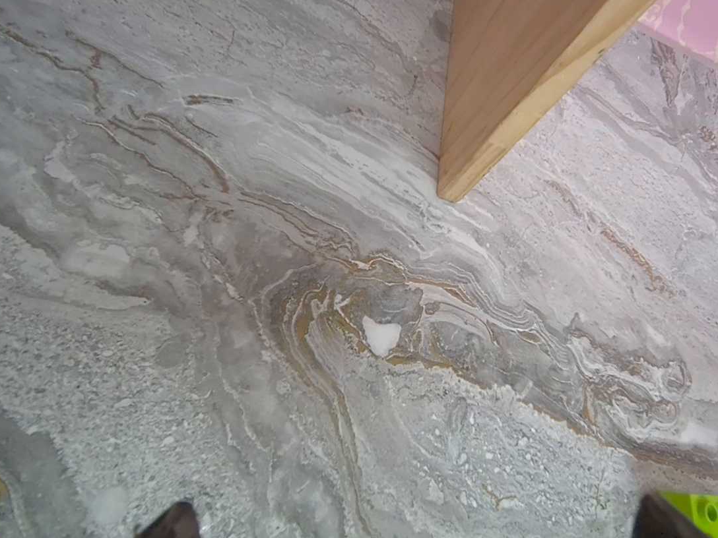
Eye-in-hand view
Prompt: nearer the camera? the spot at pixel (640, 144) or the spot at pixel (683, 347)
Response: the spot at pixel (683, 347)

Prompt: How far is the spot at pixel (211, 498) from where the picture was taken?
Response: 19.2 cm

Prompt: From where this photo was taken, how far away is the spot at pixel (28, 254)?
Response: 20.4 cm

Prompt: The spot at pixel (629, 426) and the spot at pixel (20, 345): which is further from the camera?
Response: the spot at pixel (629, 426)

